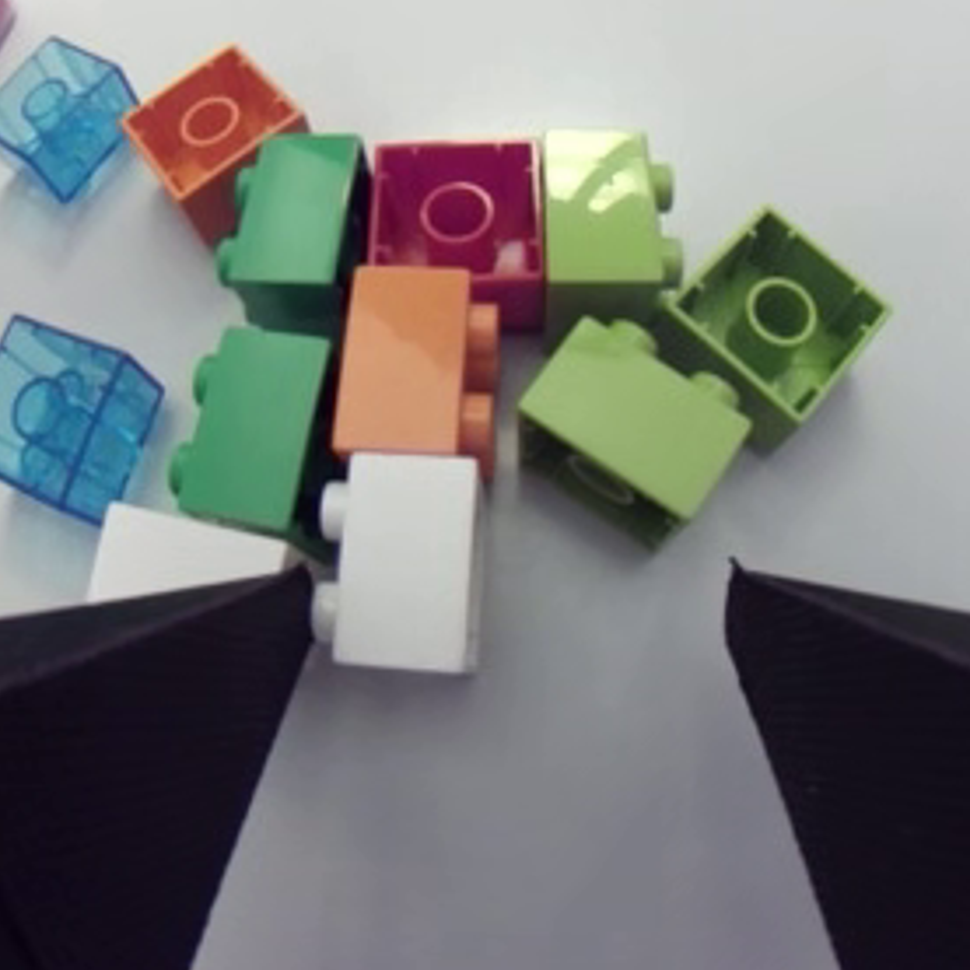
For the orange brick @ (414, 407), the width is 0.025 meters.
